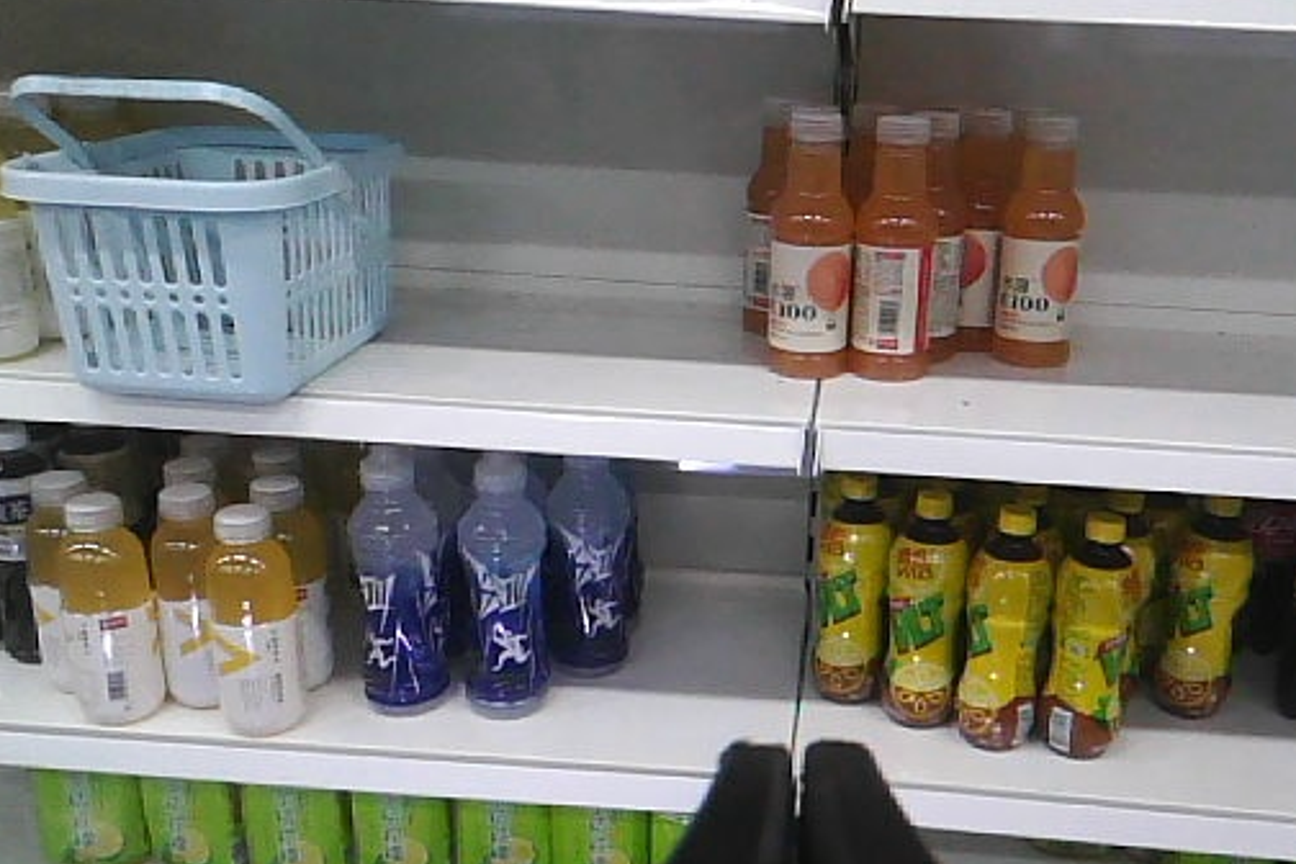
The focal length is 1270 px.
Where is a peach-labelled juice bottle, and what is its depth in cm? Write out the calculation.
Pixel: (808, 333)
Edges: (806, 377), (817, 110)
Span in pixels = sqrt((817 - 806)**2 + (377 - 110)**2) = 267 px
Actual span ~ 19.8 cm
Distance = focal length * actual span / span in pixels = 1270 * 19.8 / 267 = 94.2 cm
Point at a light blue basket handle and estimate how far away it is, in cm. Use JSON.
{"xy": [37, 83], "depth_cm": 80.8}
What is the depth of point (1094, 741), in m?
1.041
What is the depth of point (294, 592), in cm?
101.7
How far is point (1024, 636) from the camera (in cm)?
101.8
